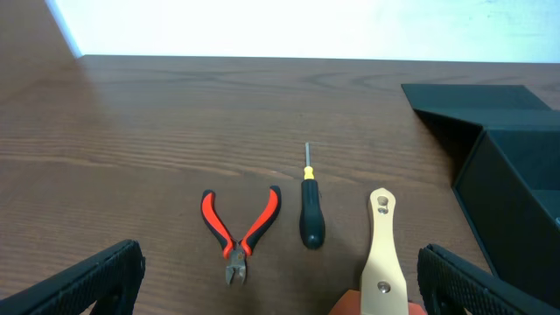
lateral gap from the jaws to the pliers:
Left: 0.04 metres.
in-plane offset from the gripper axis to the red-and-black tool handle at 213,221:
Left: 0.07 metres and down: 0.10 metres.
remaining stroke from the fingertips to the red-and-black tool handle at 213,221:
0.15 metres.
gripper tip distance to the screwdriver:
0.17 metres.
